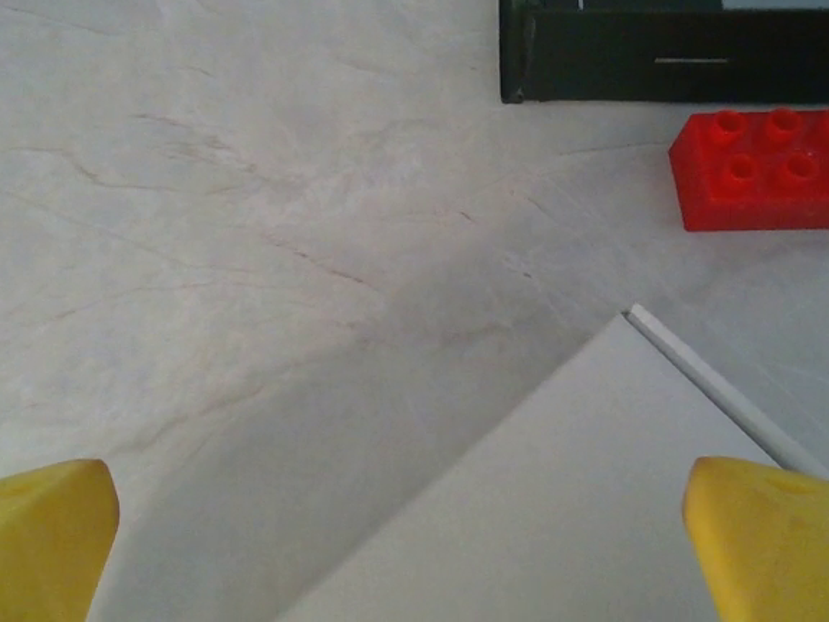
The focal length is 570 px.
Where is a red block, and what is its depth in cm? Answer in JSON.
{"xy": [779, 169], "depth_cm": 15.9}
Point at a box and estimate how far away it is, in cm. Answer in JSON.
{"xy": [657, 16], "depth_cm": 16.2}
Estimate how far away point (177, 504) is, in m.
0.16
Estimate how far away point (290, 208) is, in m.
0.19
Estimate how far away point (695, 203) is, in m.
0.17
